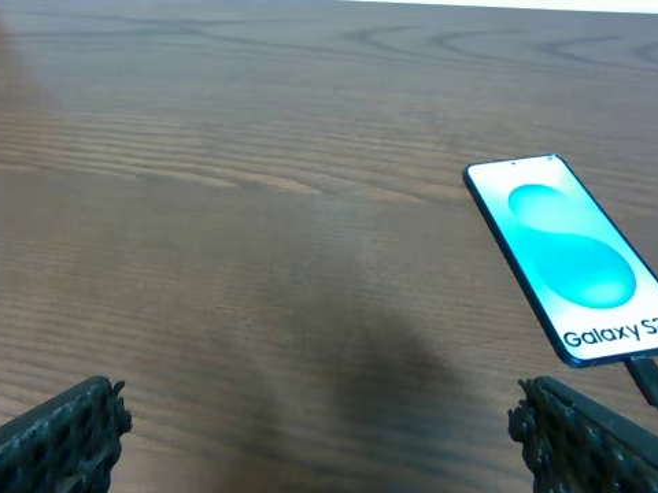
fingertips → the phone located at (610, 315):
22 centimeters
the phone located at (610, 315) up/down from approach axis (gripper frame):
down: 7 centimeters
